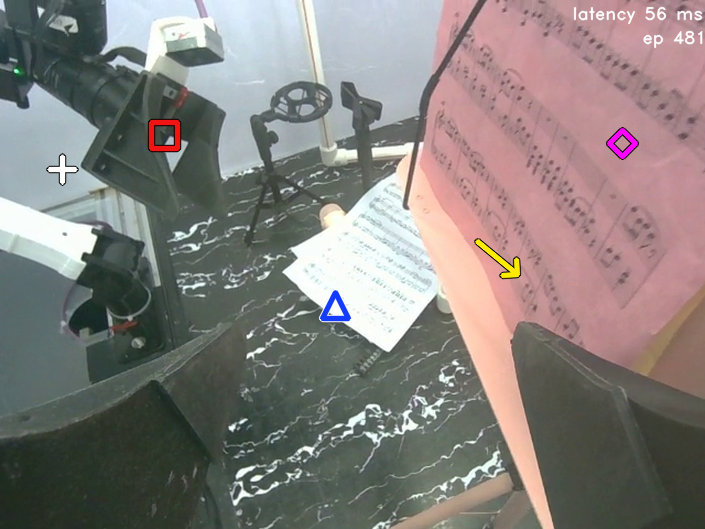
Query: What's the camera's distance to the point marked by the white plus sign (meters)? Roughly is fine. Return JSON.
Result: {"answer_m": 0.92}
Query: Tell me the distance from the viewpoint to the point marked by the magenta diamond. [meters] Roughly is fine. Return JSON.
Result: {"answer_m": 0.14}
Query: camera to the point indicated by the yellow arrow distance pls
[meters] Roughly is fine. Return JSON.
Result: {"answer_m": 0.21}
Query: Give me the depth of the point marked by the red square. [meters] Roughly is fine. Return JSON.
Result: {"answer_m": 0.48}
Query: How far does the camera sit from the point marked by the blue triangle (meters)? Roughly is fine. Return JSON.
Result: {"answer_m": 0.73}
